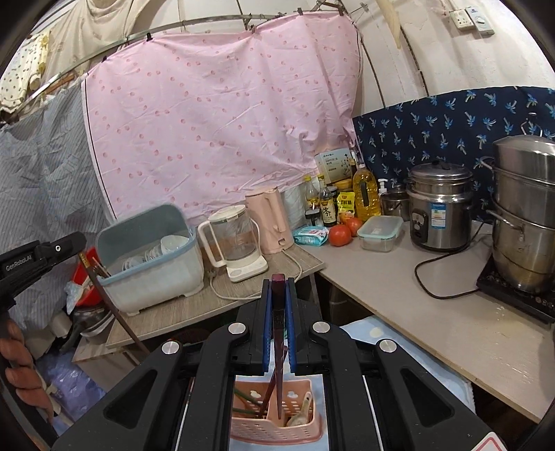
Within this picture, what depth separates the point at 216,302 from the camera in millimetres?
612

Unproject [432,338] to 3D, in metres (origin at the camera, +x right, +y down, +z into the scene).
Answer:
(0.314, 0.214, 0.318)

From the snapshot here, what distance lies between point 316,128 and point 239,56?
0.536 metres

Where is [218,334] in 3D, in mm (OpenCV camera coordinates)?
(-23, 38, 74)

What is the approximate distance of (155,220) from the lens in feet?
2.376

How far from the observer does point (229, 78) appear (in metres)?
0.763

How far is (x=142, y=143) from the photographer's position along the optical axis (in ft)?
2.253

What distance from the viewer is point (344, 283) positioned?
0.592 m

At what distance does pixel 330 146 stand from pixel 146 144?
901 mm

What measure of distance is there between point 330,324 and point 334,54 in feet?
4.014

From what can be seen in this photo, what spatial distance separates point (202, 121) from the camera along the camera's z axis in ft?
2.500

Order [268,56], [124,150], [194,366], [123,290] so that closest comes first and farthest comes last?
1. [194,366]
2. [123,290]
3. [124,150]
4. [268,56]

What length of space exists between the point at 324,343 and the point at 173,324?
61.9 cm

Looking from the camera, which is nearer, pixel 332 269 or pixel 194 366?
pixel 194 366

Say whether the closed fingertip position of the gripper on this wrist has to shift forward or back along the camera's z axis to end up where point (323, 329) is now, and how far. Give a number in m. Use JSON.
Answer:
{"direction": "back", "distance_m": 0.053}

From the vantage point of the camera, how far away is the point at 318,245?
850mm

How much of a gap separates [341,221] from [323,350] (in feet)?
2.989

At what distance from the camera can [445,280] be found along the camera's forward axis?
44.5 cm

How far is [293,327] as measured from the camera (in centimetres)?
8.2

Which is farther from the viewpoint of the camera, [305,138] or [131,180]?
[305,138]

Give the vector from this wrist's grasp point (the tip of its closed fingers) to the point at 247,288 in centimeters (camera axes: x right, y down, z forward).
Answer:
(-9.8, 13.4, 51.7)

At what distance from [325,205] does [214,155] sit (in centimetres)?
54.5

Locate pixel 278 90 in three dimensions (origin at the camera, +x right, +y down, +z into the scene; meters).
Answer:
(-0.004, -0.694, 0.881)

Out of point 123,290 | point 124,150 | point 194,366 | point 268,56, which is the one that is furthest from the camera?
point 268,56

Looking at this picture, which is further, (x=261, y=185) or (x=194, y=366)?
(x=261, y=185)

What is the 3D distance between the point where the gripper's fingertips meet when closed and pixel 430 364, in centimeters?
41.5

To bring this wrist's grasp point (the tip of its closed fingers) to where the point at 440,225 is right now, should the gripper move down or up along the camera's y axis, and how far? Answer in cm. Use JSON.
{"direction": "up", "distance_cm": 6.0}
